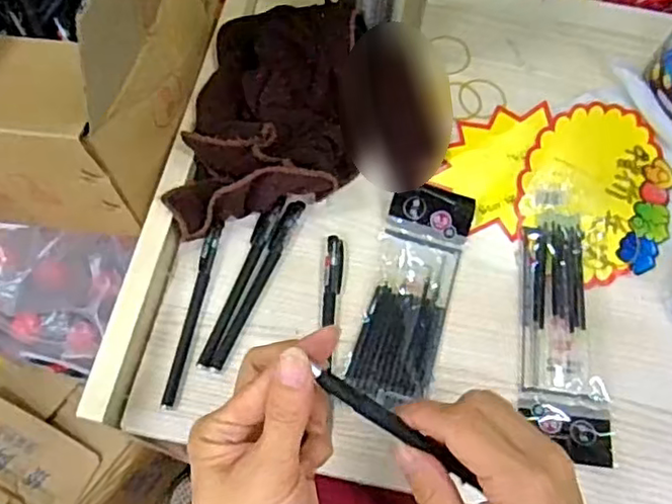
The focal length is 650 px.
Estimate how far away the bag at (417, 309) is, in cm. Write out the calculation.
Edges: (439, 187), (381, 402)
Actual size: about 16.5 cm
Size in pixels = sqrt((439 - 381)^2 + (402 - 187)^2) = 223 px
Distance = focal length * actual size / size in pixels = 650 * 16.5 / 223 = 48.1 cm
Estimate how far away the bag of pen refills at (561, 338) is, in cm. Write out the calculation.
Edges: (557, 209), (573, 461)
Actual size: about 18.4 cm
Size in pixels = sqrt((573 - 557)^2 + (461 - 209)^2) = 253 px
Distance = focal length * actual size / size in pixels = 650 * 18.4 / 253 = 47.3 cm
